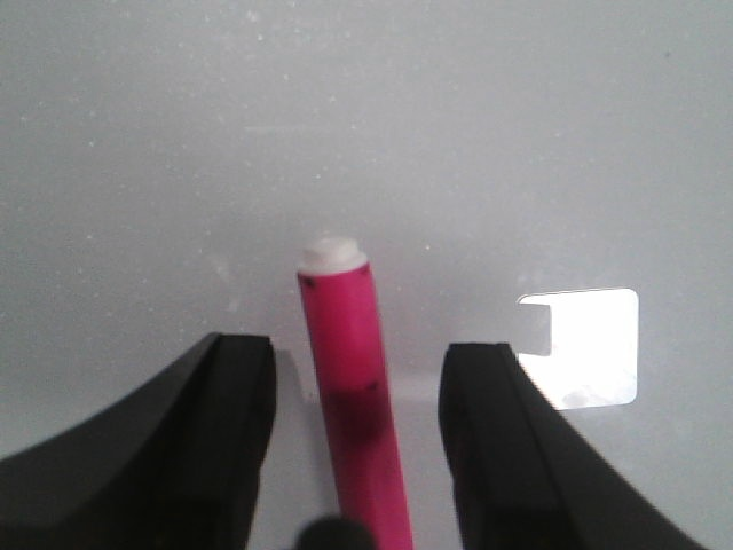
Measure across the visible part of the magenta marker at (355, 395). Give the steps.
True span: about 1.4 cm
Endpoints: (322, 402), (387, 390)
Span in the image = sqrt((387 - 322)^2 + (402 - 390)^2) = 66 px
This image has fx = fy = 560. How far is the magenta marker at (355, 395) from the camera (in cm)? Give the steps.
Distance = focal length * true span / span in the image = 560 * 1.4 / 66 = 11.9 cm
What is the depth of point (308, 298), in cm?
11.5
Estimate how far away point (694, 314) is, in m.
0.134
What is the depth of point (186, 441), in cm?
8.3
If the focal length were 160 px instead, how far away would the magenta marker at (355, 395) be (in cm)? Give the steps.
Distance = focal length * true span / span in the image = 160 * 1.4 / 66 = 3.4 cm
